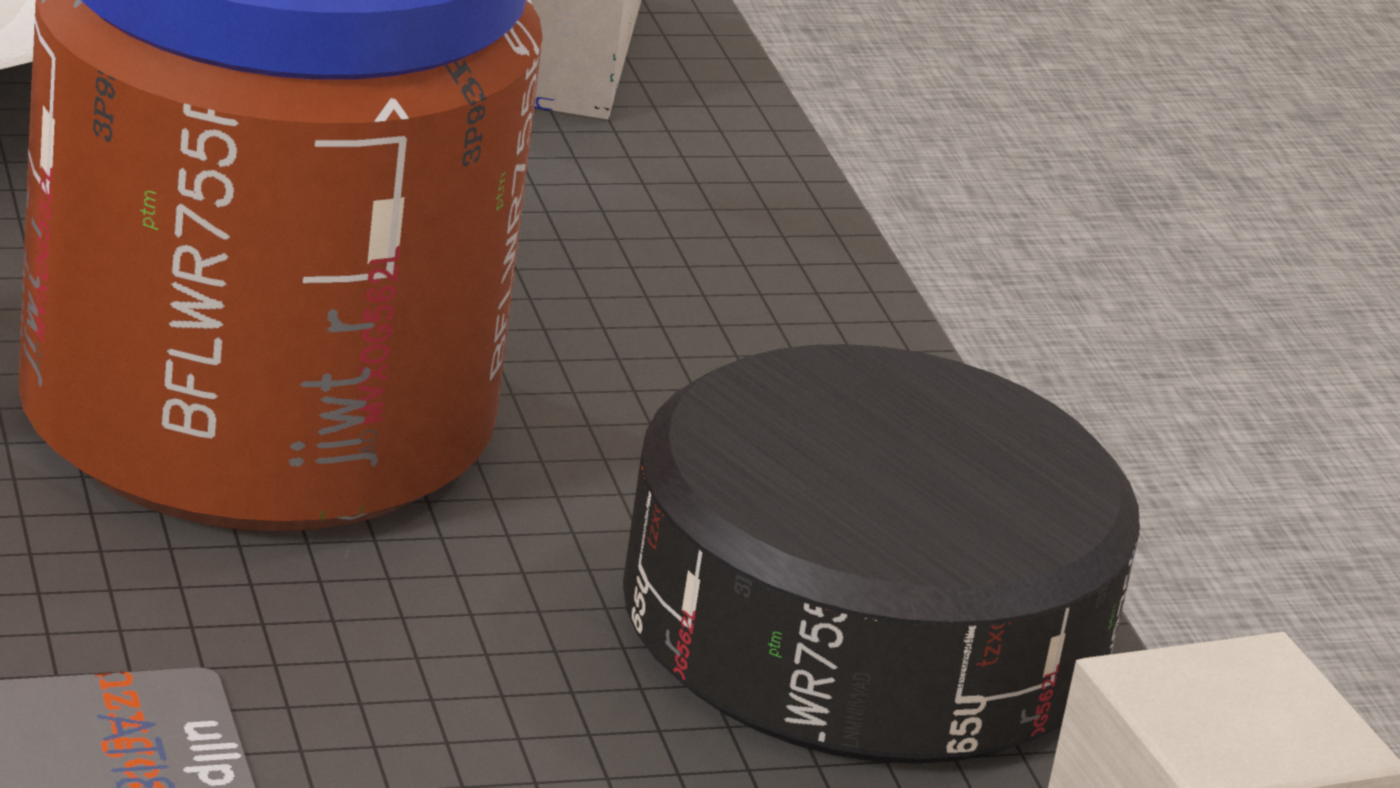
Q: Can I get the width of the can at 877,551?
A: Approx. 8.3 centimeters
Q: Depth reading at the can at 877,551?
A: Approx. 59.8 centimeters
